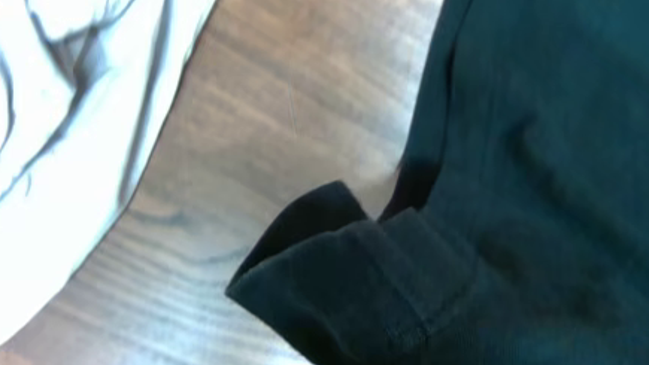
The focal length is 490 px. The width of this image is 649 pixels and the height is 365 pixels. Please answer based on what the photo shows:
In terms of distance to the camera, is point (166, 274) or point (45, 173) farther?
point (166, 274)

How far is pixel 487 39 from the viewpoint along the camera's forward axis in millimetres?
233

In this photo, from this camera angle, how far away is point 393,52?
0.239 metres

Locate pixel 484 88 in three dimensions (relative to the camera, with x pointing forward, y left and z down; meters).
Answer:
(0.234, -0.079, -0.046)

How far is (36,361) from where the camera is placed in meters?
0.281

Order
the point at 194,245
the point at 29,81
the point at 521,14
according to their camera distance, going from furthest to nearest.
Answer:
the point at 194,245 > the point at 521,14 > the point at 29,81

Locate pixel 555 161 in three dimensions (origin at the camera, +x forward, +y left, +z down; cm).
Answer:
(23.0, -11.5, -1.1)

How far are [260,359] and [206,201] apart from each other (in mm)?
94

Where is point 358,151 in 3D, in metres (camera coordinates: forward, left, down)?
(0.248, -0.018, -0.016)

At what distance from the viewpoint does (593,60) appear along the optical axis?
0.753 ft

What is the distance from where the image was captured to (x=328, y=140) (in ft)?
0.815

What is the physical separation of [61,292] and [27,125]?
0.327 ft

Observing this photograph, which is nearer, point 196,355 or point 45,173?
point 45,173

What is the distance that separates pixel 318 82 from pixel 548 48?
0.374 ft

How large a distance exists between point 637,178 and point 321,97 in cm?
16.4

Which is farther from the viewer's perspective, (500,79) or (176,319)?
(176,319)

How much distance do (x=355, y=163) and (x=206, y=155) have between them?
75mm

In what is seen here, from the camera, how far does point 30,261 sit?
25.7cm

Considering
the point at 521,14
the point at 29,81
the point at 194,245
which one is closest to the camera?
the point at 29,81

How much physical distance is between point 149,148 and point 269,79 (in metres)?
0.067

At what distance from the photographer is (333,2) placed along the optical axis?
0.236 meters

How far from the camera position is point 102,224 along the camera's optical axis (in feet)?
0.825

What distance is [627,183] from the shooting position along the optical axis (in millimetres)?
227
